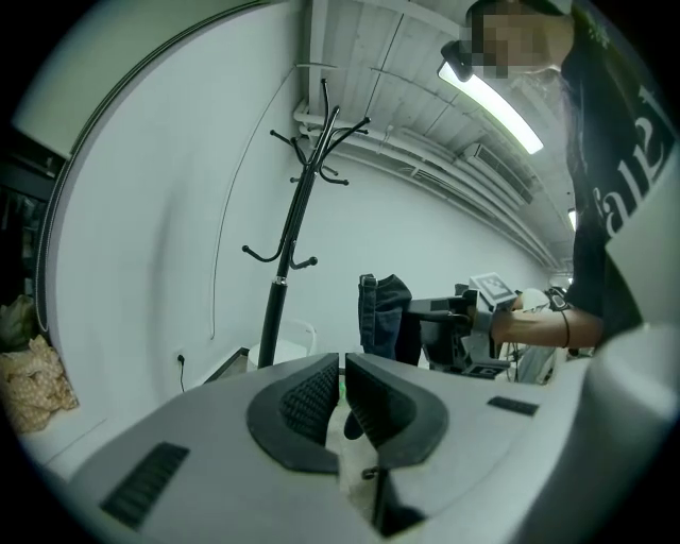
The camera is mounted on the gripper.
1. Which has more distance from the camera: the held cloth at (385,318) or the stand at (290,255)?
The stand.
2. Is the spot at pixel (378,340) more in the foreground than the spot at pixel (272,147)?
Yes.
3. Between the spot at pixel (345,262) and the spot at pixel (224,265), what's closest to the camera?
The spot at pixel (224,265).
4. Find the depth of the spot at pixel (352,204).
175.6 centimetres.
